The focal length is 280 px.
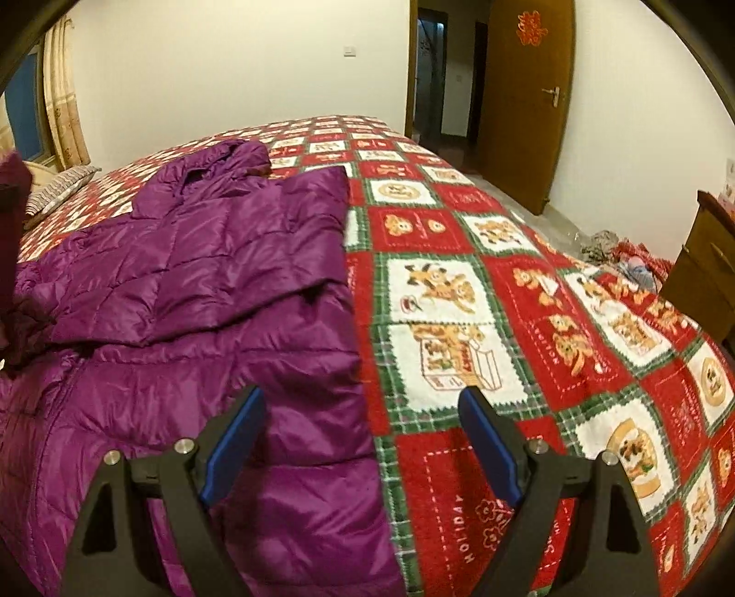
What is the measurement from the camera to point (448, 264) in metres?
0.224

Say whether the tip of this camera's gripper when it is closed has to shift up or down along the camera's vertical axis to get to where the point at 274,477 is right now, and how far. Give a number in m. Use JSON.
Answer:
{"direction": "down", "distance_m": 0.031}

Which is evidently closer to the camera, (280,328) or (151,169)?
(280,328)

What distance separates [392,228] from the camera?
26.7 centimetres

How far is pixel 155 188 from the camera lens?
321 millimetres

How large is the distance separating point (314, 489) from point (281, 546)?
29mm

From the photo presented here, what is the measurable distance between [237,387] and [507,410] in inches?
5.50

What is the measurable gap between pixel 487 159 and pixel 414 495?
2.714m

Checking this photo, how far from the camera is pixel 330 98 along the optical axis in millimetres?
1593

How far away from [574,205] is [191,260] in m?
2.095

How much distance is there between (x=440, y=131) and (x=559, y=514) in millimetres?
4236

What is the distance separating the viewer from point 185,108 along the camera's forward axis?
1338 millimetres

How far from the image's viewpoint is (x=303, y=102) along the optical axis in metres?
1.569

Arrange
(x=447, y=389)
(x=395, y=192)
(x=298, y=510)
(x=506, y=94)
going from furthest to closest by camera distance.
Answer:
(x=506, y=94) > (x=395, y=192) > (x=447, y=389) > (x=298, y=510)

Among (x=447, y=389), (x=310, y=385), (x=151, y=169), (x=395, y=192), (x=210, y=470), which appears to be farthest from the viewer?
(x=151, y=169)

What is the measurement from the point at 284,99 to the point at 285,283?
2.091 m

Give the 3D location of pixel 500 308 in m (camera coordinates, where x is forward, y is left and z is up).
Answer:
(0.187, -0.103, 0.004)

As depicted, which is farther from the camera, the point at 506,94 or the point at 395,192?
the point at 506,94

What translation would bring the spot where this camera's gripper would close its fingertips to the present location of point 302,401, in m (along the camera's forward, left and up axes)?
(-0.012, 0.026, -0.002)

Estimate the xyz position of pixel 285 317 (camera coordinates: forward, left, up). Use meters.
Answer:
(0.140, 0.037, -0.002)

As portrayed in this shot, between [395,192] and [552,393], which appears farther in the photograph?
[395,192]

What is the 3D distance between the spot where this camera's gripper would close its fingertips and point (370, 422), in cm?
1.7

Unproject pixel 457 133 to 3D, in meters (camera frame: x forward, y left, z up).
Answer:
(3.272, -1.413, 2.592)

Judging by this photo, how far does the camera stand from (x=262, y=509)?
88 mm

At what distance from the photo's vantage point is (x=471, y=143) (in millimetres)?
3157

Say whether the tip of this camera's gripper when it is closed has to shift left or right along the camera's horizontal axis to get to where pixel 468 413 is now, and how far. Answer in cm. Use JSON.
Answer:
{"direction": "right", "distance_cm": 4.2}

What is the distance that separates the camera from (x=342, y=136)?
0.596m
